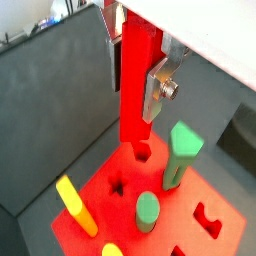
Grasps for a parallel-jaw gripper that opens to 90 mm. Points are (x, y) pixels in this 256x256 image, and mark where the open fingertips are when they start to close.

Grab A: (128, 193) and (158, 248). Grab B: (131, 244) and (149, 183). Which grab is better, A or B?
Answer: A

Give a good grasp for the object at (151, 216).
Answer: [[130, 206], [163, 223]]

